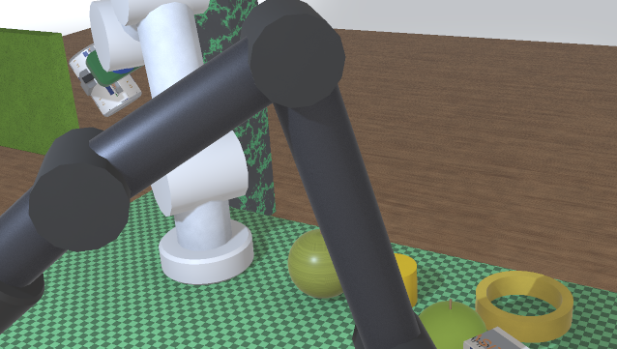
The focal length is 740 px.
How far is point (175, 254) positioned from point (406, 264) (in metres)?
0.274

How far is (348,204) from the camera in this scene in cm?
46.5

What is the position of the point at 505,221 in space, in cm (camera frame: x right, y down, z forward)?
(72.1, 17.3, 272.4)

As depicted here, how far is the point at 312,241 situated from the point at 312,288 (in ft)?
0.168

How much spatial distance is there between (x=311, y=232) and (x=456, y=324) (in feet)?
0.697

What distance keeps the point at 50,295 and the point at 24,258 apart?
0.483 m

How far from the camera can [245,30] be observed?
1.450 ft

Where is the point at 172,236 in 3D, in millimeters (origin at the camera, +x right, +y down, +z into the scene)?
(-170, 77, 921)

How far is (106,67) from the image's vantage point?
915 millimetres

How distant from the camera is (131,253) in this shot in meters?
0.958

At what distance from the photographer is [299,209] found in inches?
114.97

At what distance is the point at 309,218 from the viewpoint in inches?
112.03

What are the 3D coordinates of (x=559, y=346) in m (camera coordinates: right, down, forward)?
(0.247, 0.169, 0.736)

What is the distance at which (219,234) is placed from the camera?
883mm

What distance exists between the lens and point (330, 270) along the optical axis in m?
0.797

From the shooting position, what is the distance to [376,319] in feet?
1.654

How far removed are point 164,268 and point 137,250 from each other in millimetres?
88

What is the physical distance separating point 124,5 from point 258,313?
0.372 metres
